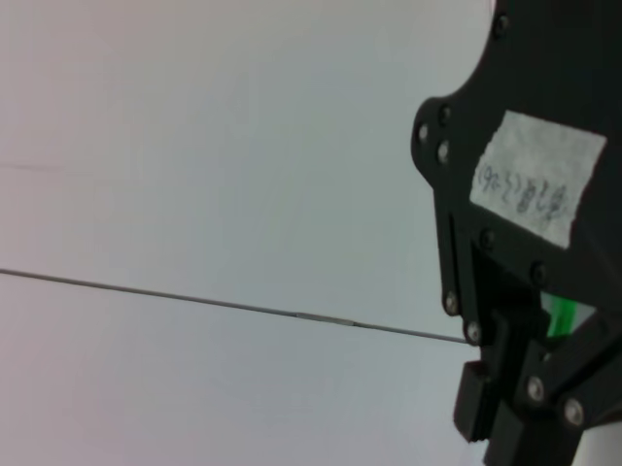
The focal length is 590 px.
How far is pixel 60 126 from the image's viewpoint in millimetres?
457

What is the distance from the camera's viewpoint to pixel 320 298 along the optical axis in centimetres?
45.0

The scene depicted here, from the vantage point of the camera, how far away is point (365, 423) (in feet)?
1.412

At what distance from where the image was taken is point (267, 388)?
0.433 m

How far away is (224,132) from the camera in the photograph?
1.524 ft

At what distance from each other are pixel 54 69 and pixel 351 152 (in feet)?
0.785

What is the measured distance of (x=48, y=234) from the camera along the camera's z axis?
17.47 inches

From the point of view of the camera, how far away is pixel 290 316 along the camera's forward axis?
1.461ft

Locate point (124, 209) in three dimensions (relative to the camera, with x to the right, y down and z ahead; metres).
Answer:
(-0.136, -0.020, 0.451)

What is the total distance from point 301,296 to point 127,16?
26.1 centimetres

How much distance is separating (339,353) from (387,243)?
0.093 m

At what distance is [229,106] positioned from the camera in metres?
0.468

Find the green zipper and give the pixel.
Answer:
(561, 316)

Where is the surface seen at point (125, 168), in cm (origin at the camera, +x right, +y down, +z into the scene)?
(-13.7, -5.2, 45.6)

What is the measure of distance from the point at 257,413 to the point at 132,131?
0.765ft
